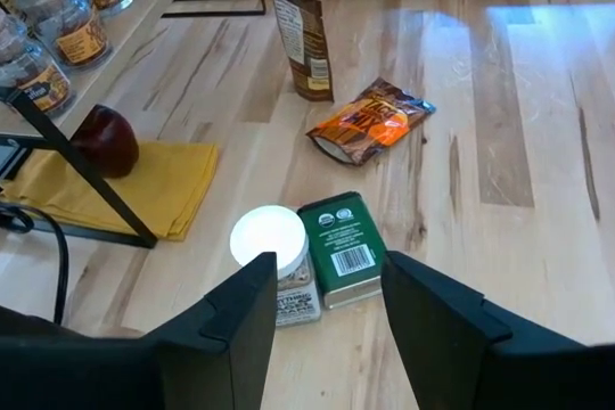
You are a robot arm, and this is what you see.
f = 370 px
- A sideways reach starts at the orange-brown foil packet at <374, 121> and ends at the white-lidded jar. Which image direction is that, left or right?
- left
- If the camera moved only as far as the white-lidded jar is away, would it still fall short of the orange-brown foil packet at <374, 121>?
- yes
- Which word, left or right, makes 'the orange-brown foil packet at <374, 121> is not to the ___ of the gripper' false from the camera's view?
- right
- If the lens is focused on the white-lidded jar, should I tell the photographer to turn the focus nearer or farther to sharpen the orange-brown foil packet at <374, 121>?
- farther
- Could the gripper sweep through the whole left half of the photo and hit the part of the yellow cloth at <164, 187>?
- yes
